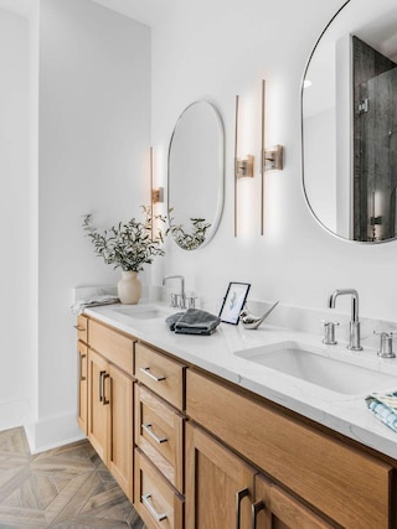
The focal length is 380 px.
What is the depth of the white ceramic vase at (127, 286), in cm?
244.9
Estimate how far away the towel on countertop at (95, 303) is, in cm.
239.7
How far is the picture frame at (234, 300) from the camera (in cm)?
180.0
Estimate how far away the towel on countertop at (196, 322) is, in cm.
153.0
